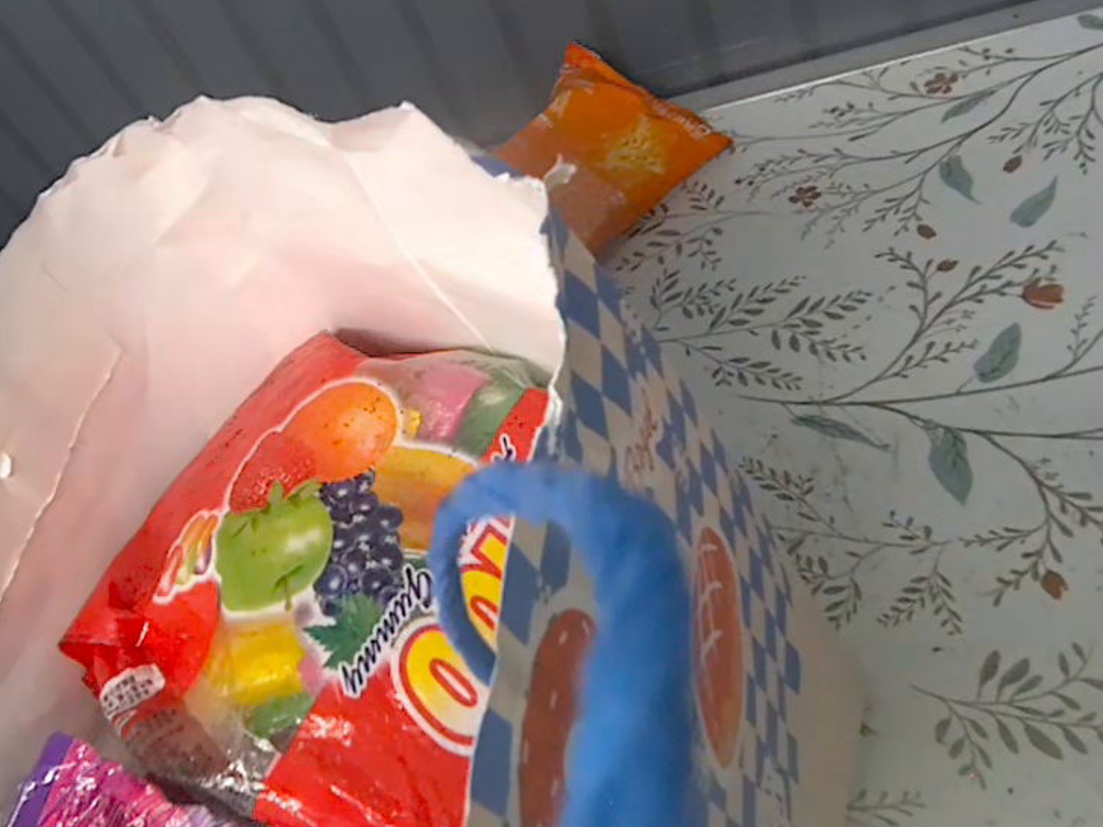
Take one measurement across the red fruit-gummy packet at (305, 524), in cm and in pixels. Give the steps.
Physical span ~ 12.4 cm
Edge pixels: (247, 816), (342, 343)
Span in pixels = sqrt((342 - 247)**2 + (816 - 343)**2) = 482 px
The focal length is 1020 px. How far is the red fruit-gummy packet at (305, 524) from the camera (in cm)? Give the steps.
Depth = focal length * physical span / span in pixels = 1020 * 12.4 / 482 = 26.2 cm
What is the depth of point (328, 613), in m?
0.250
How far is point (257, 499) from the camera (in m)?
0.278
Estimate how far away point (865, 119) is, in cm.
55.3
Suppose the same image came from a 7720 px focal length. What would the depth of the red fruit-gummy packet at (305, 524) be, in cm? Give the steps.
Depth = focal length * physical span / span in pixels = 7720 * 12.4 / 482 = 198.6 cm
